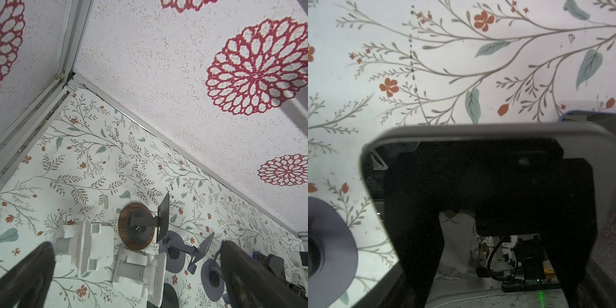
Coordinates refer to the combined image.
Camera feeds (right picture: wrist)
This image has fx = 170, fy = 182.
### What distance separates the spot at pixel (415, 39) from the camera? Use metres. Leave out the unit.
0.146

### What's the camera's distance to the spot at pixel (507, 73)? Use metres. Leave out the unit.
0.131

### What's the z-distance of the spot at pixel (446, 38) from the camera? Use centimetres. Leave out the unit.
14.1

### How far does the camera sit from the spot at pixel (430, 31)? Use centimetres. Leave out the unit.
14.4

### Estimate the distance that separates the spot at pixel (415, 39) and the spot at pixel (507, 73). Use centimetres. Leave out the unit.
7.8

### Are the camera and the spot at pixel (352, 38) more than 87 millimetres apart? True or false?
true

